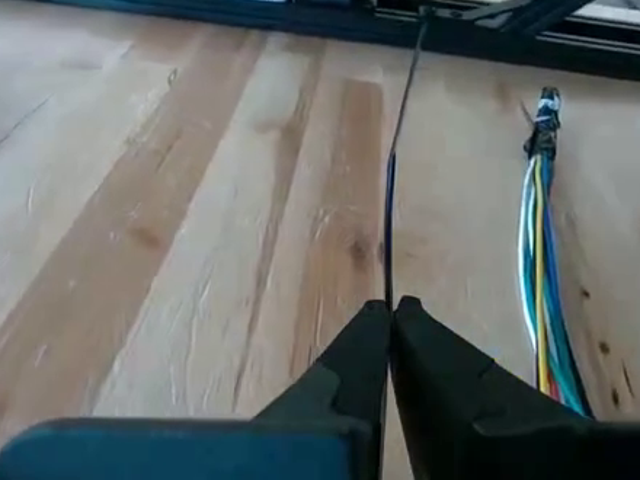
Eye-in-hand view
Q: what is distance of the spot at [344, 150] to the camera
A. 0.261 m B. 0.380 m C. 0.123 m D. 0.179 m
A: A. 0.261 m
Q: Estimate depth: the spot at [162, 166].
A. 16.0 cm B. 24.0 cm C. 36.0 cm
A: B. 24.0 cm
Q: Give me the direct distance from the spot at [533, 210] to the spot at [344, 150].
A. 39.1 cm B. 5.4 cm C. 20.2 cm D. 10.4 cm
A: D. 10.4 cm
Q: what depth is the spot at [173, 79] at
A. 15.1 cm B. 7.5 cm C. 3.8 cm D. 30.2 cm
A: D. 30.2 cm
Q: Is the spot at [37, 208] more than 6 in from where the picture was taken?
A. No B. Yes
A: B. Yes
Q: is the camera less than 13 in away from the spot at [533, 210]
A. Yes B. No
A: A. Yes
